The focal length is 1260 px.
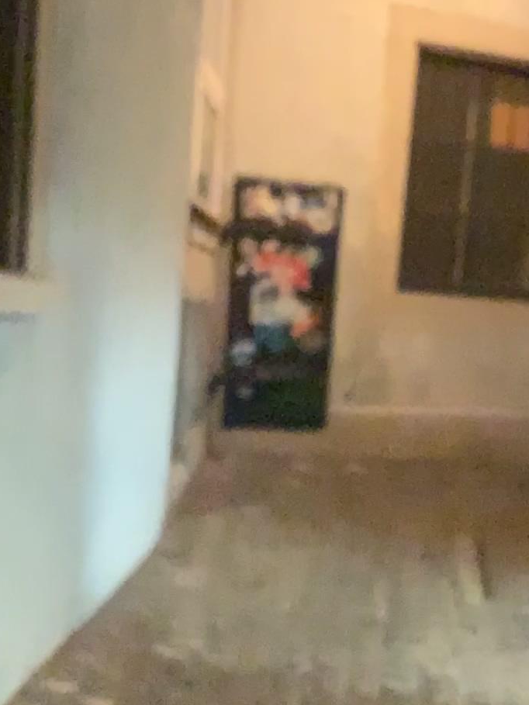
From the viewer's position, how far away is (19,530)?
3.16m

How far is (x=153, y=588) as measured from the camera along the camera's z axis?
4063mm

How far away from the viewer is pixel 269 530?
4.89 meters

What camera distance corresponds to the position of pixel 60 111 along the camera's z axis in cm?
325

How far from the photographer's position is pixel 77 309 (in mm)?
3572

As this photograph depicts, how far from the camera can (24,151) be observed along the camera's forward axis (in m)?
3.06

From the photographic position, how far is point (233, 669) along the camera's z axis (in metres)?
3.41

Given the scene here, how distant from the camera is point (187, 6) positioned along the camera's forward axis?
450 centimetres
